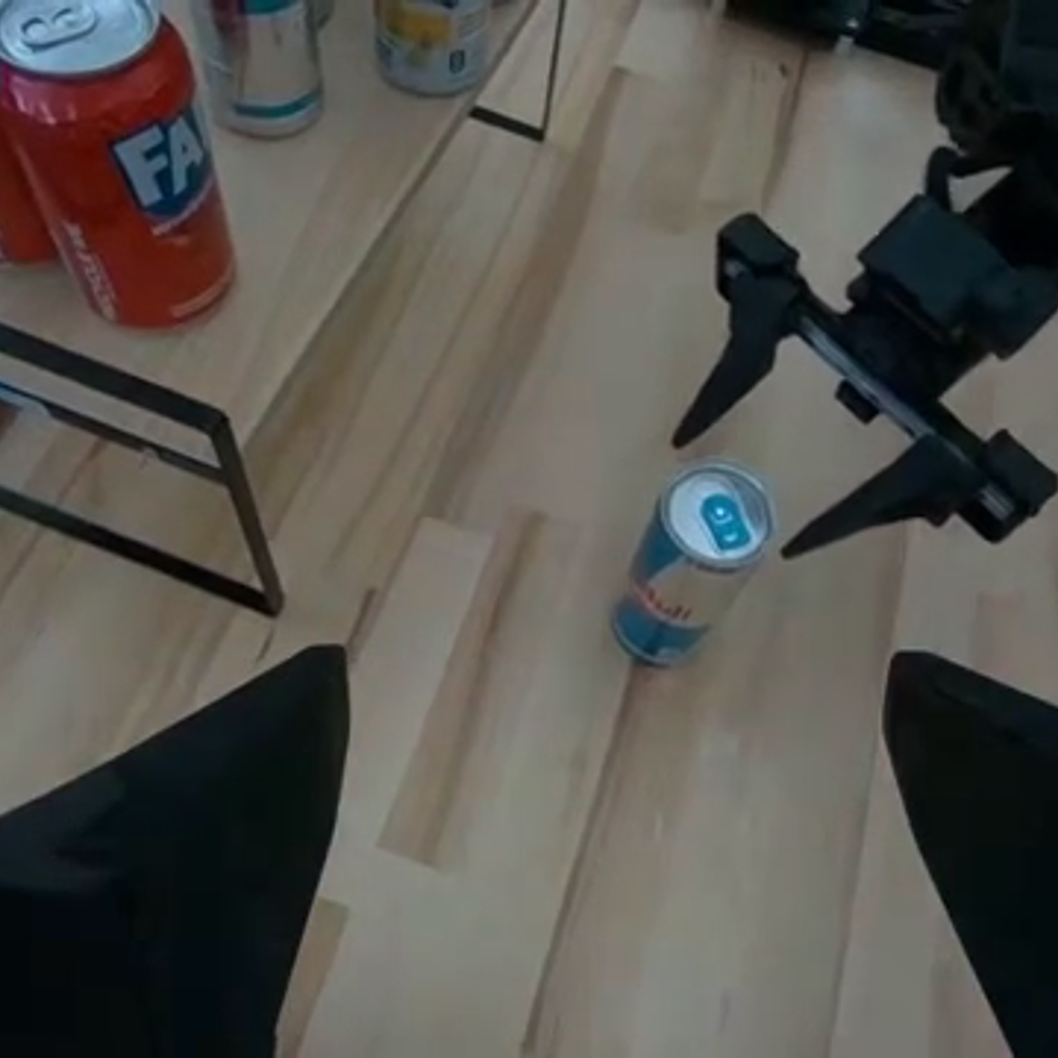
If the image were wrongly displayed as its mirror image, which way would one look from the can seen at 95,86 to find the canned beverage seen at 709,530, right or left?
left

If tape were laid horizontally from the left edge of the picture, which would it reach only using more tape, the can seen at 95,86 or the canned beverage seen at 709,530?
the canned beverage

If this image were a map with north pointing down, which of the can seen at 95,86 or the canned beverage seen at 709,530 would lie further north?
the canned beverage

